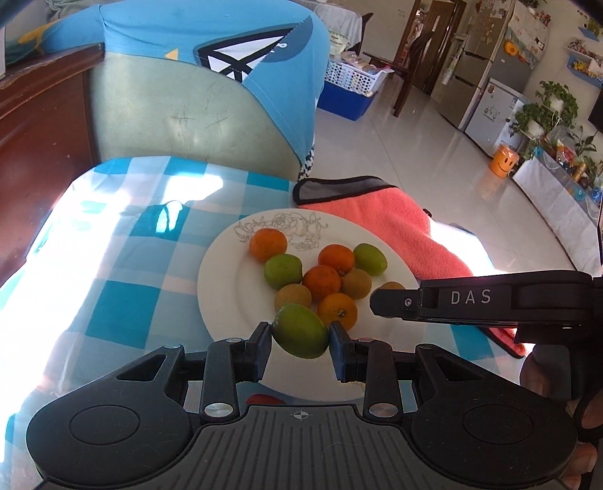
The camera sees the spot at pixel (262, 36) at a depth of 23.7cm.
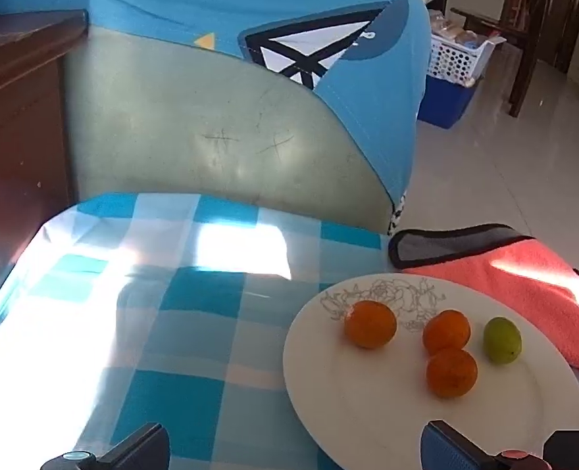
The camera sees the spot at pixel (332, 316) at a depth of 32.7cm.
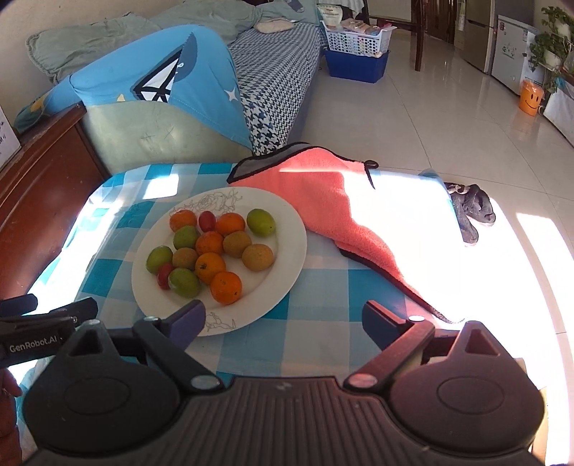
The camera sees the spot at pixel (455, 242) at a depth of 26.4cm.
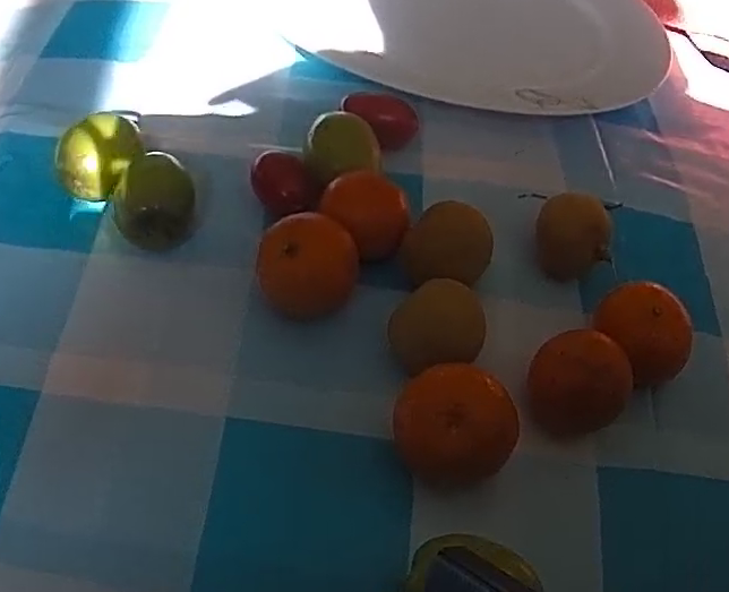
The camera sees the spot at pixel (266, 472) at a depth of 23.2cm.
